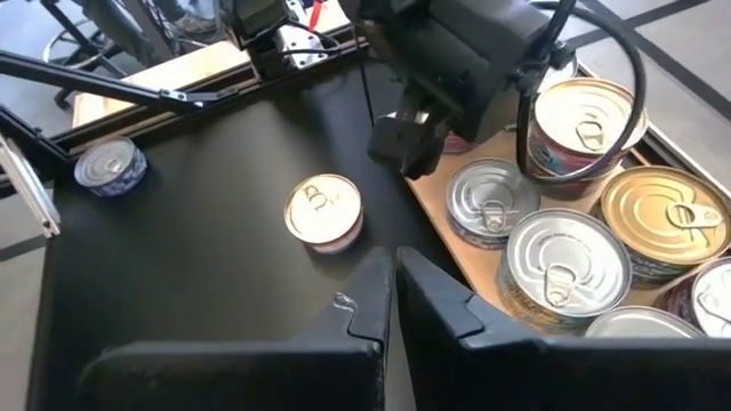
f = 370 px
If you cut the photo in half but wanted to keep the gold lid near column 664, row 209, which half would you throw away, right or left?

Left

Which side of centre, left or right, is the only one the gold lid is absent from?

Left

